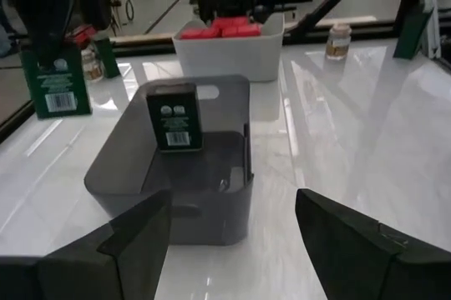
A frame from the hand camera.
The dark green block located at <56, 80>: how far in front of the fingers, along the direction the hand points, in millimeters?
206 millimeters

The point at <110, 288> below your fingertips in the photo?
yes

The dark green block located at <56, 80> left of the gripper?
yes

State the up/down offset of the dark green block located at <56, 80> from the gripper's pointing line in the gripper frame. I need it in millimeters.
up 30 millimeters

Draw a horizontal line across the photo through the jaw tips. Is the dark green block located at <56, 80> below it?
no

